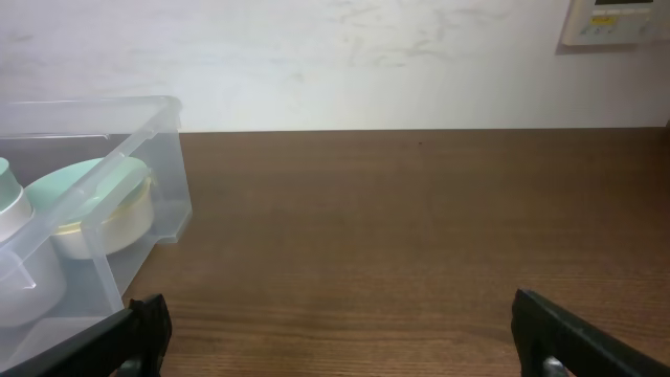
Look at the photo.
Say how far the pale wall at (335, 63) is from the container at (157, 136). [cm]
Looks like 33.3 centimeters.

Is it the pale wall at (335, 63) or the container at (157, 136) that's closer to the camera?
The container, by the look of it.

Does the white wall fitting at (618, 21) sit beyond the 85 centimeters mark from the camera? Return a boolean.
False

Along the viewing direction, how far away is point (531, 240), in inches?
Around 14.0 inches.

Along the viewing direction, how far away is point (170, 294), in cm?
That's 30.8 centimeters.

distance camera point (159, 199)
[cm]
That's 33.6 centimeters.

